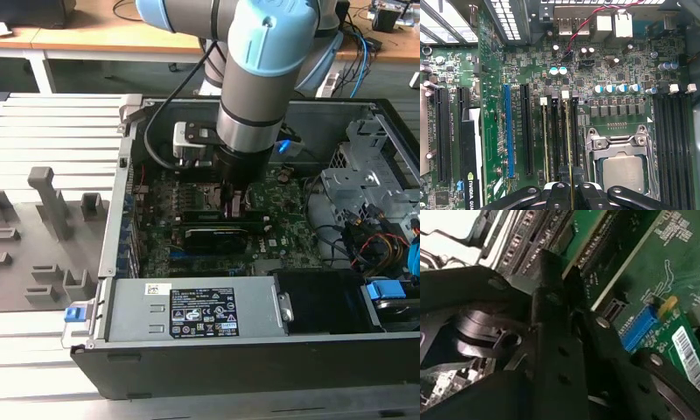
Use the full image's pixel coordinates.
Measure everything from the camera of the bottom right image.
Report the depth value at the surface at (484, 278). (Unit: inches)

4.6 inches

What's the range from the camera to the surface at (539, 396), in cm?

7.8 centimeters

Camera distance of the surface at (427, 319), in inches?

3.6 inches

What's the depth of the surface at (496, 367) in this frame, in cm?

11.3 centimeters

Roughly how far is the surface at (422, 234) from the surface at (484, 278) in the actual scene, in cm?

6.6 centimeters

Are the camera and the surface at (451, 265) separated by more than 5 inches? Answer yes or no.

Yes

